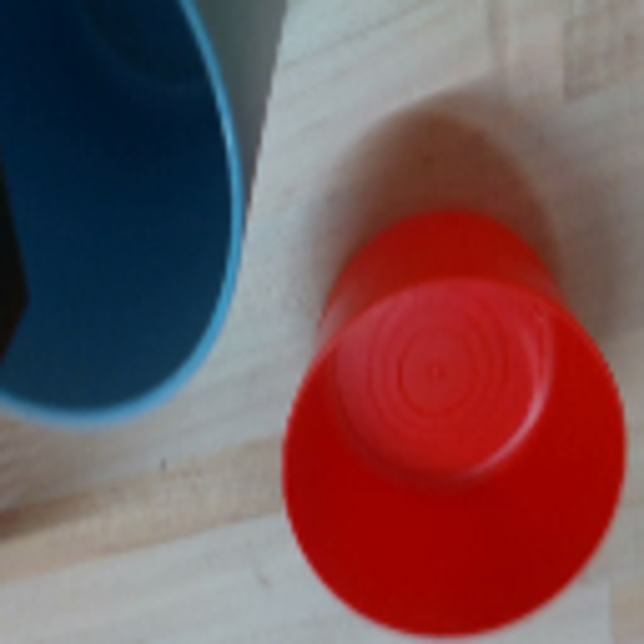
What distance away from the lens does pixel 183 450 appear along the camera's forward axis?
0.886 feet

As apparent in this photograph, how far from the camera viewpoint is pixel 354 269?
0.214 m

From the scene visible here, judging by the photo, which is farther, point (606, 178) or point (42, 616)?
point (42, 616)

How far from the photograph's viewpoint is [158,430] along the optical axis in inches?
10.46

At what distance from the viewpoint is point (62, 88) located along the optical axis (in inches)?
6.95

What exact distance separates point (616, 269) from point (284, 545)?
0.171 metres

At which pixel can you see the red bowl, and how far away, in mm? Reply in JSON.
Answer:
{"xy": [465, 415], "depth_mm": 252}

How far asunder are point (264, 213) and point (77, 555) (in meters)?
0.175

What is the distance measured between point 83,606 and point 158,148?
0.714 ft

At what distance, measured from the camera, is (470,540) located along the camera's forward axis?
0.256 metres

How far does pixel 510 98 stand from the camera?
0.194 metres

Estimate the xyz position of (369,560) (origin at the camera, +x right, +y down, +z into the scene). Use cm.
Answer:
(1.9, 7.2, 24.8)

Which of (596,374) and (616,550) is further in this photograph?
(616,550)

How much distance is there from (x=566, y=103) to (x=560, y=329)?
63 millimetres

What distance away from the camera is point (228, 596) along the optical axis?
314mm

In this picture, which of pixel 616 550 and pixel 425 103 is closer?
pixel 425 103

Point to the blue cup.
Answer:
[103,203]

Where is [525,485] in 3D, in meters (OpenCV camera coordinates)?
(0.082, 0.050, 0.251)

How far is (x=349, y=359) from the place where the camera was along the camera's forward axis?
0.244m
